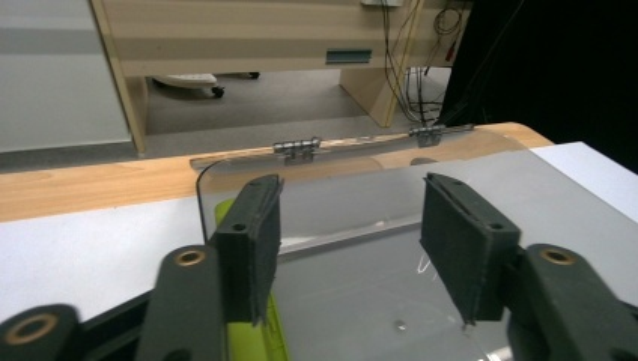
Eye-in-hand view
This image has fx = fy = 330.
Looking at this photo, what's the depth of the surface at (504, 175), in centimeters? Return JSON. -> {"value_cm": 25.6}
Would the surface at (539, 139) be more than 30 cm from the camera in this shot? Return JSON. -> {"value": true}
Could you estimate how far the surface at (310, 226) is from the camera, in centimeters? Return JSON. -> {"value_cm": 28.5}
